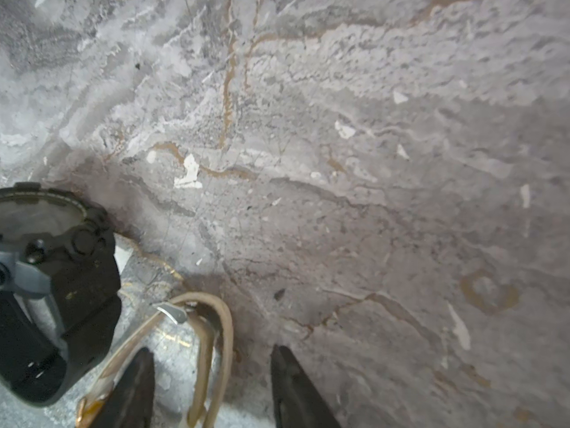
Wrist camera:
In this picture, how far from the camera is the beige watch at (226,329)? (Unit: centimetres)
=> About 10.9 centimetres.
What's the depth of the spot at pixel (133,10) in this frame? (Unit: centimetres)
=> About 11.7 centimetres.
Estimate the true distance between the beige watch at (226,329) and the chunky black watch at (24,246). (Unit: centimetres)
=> About 7.1 centimetres.
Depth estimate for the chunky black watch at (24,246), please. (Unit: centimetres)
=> About 7.5 centimetres.
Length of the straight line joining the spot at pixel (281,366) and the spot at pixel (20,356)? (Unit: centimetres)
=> About 11.4 centimetres.
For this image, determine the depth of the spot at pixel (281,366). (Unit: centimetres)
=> About 8.9 centimetres.
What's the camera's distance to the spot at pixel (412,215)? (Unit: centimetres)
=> About 11.2 centimetres.
